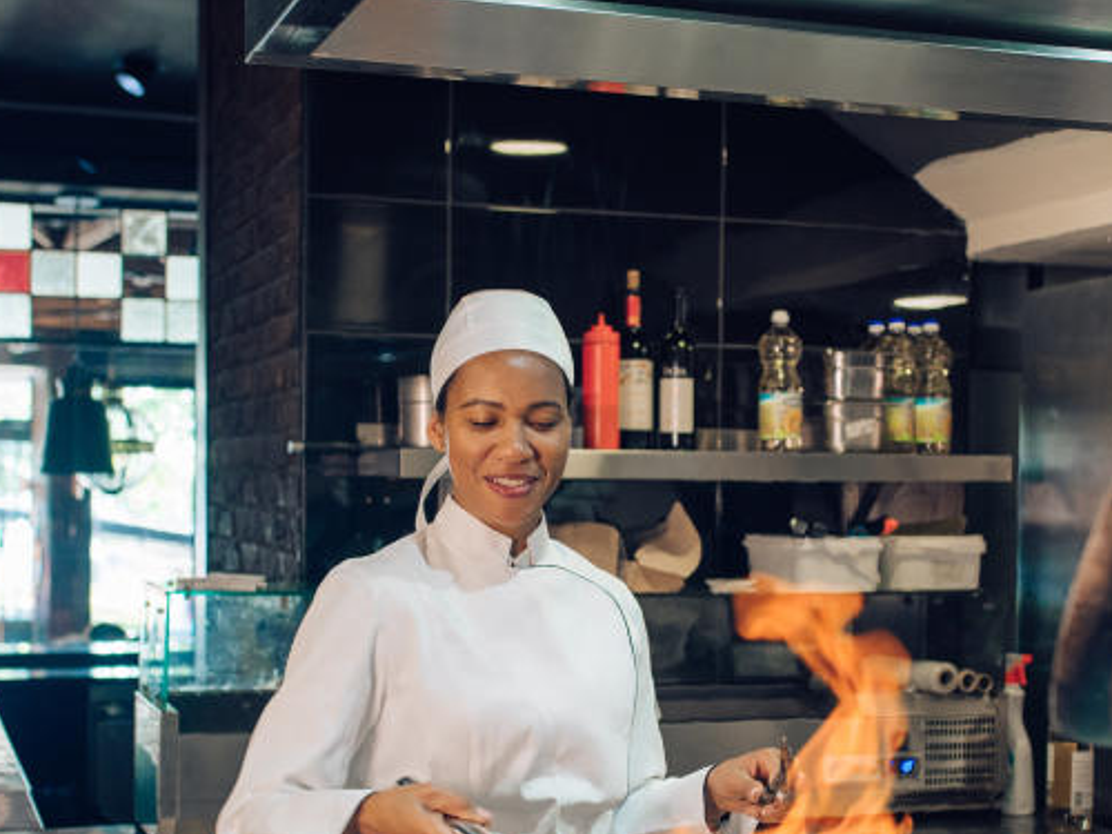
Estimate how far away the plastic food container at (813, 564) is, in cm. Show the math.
Opposite edges: (748, 562), (880, 565)
Actual size ~ 33.8 cm
Size in the image = sqrt((880 - 748)**2 + (565 - 562)**2) = 132 px
Focal length ~ 1670 px
Depth = focal length * actual size / size in the image = 1670 * 33.8 / 132 = 427.6 cm
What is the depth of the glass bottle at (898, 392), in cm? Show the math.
Opposite edges: (899, 319), (901, 451)
Actual size ~ 35.2 cm
Size in the image = sqrt((901 - 899)**2 + (451 - 319)**2) = 132 px
Depth = focal length * actual size / size in the image = 1670 * 35.2 / 132 = 445.3 cm
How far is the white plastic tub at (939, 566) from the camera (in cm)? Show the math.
Opposite edges: (880, 564), (982, 564)
Actual size ~ 26.5 cm
Size in the image = 982 - 880 = 102 px
Depth = focal length * actual size / size in the image = 1670 * 26.5 / 102 = 433.9 cm
